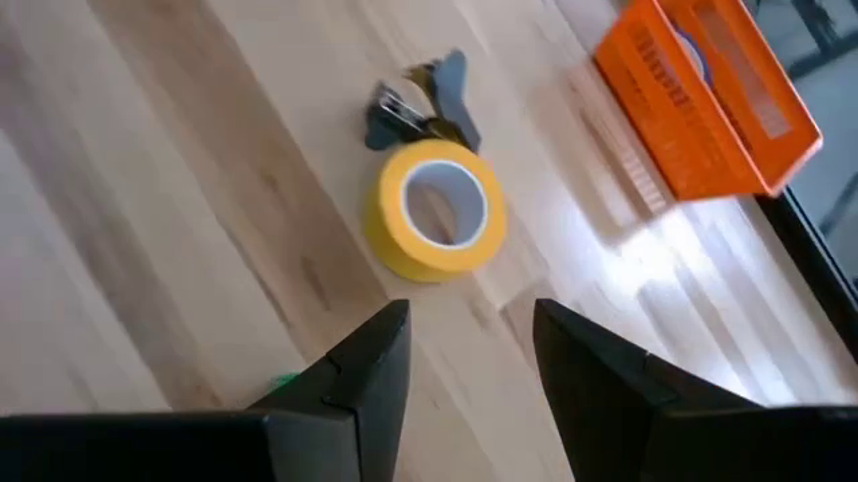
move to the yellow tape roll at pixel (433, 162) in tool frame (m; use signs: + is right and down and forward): (-0.01, -0.02, 0.10)
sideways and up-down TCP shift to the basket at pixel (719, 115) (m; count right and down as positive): (0.16, -0.04)
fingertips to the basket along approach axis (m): 0.17
